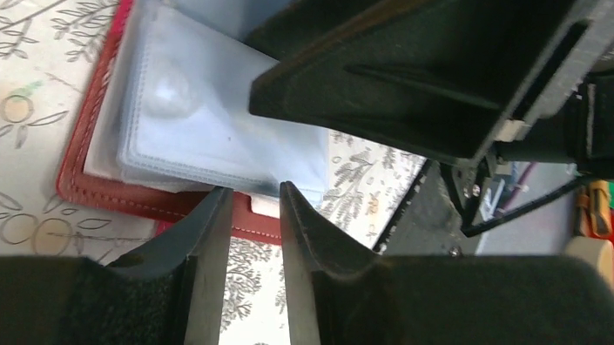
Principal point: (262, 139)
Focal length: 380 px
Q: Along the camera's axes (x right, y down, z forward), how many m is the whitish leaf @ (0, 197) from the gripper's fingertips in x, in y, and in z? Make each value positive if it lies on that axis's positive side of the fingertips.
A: [-0.076, -0.002, -0.039]
